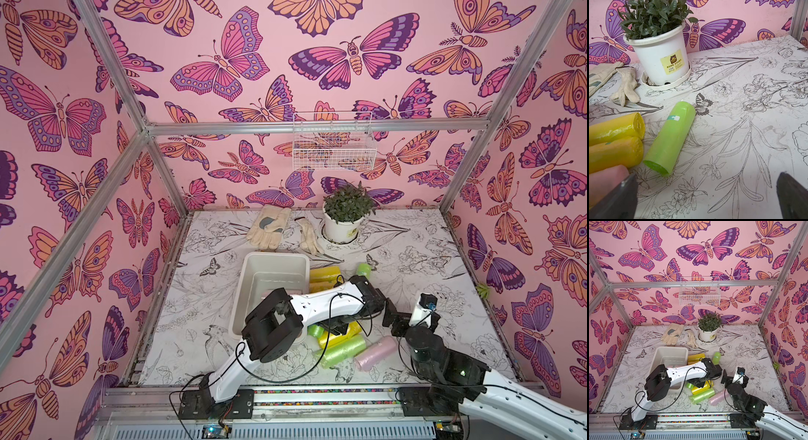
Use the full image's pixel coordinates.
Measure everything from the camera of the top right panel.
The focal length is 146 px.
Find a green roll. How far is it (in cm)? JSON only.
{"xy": [670, 138], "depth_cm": 25.7}
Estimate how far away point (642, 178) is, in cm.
25.8
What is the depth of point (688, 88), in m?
0.42
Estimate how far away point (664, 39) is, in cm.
35.3
